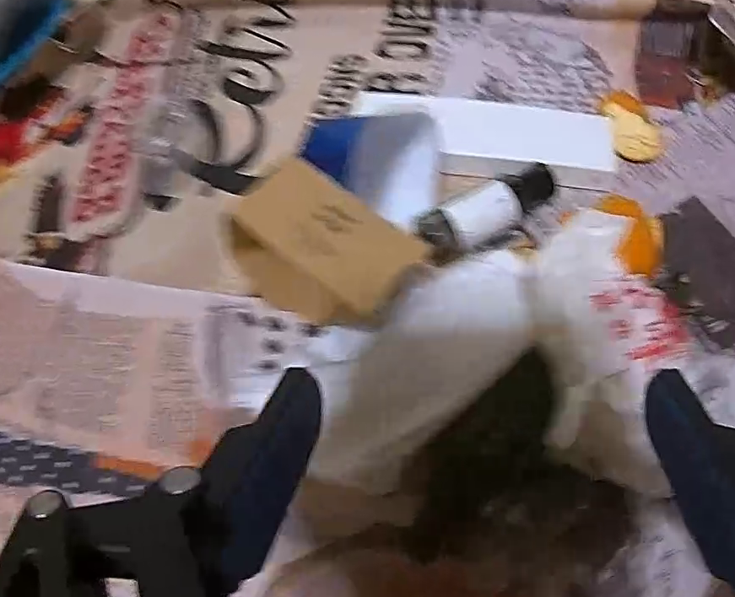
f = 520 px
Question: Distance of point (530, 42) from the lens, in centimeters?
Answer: 36.3

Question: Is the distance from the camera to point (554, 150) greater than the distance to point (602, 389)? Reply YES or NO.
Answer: YES

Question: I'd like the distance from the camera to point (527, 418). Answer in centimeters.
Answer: 18.8

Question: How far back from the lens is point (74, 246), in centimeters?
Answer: 29.7

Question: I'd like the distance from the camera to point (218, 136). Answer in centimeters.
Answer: 33.2

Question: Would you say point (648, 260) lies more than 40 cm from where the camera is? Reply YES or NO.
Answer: NO

